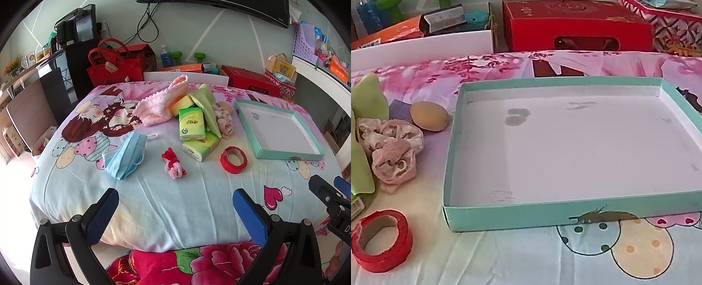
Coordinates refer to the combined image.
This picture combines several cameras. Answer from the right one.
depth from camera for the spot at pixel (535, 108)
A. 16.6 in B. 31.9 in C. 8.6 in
A. 16.6 in
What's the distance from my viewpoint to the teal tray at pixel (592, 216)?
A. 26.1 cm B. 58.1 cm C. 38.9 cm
A. 26.1 cm
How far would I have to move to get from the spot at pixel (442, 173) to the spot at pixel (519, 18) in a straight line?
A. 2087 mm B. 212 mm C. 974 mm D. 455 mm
D. 455 mm
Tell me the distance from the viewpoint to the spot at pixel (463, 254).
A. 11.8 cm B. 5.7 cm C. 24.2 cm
C. 24.2 cm
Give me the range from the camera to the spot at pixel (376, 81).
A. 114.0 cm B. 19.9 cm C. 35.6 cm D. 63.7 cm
C. 35.6 cm
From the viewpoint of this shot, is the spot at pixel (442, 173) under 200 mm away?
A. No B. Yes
A. No
